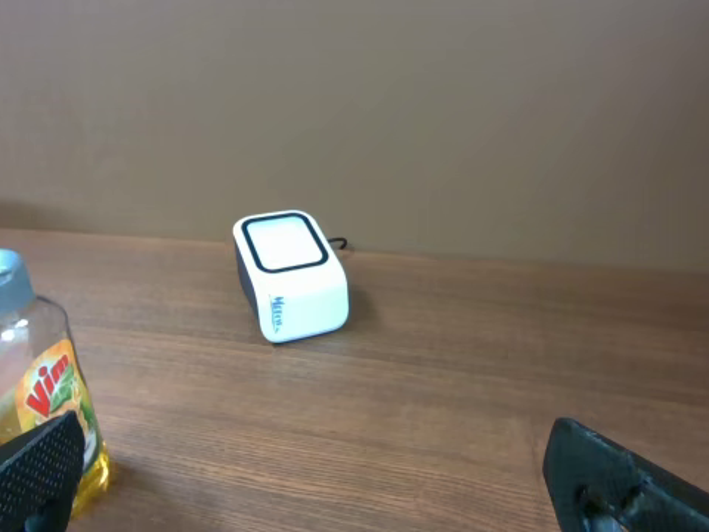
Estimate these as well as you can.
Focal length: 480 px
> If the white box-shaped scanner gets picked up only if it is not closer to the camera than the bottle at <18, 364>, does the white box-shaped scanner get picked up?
Yes
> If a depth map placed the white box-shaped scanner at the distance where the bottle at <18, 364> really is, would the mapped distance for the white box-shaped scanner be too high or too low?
Too low
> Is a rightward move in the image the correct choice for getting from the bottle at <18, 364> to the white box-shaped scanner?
Yes
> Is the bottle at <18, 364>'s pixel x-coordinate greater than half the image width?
No
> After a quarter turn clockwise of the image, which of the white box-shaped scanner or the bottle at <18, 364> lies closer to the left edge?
The bottle
